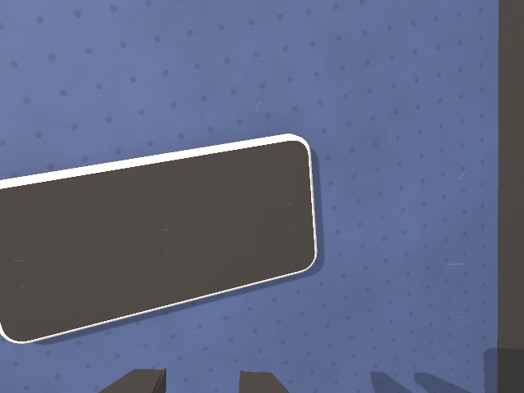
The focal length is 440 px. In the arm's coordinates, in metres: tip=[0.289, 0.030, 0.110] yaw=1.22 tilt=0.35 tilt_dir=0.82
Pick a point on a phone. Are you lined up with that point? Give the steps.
Phone: at (151, 233)
Going straight down, the gripper lands at: (153, 219)
Offset right in the picture ≈ 0.000 m
Offset up in the picture ≈ -0.008 m
Picture right, in the arm's axes = (cos(yaw), sin(yaw)) = (cos(1.22), sin(1.22)) = (0.344, 0.939)
Picture up, in the arm's axes = (-sin(yaw), cos(yaw)) = (-0.939, 0.344)
Move = offset right × picture right + offset up × picture up = 0.000 × (0.344, 0.939) + (-0.008) × (-0.939, 0.344) = (0.008, -0.003) m
Target = tip + move = (0.289, 0.030) + (0.008, -0.003) = (0.297, 0.027) m
Distance to move = √(0.008² + (-0.003)²) = 0.009 m
Lined up (within 0.02 m)? 0.009 < 0.02, so yes
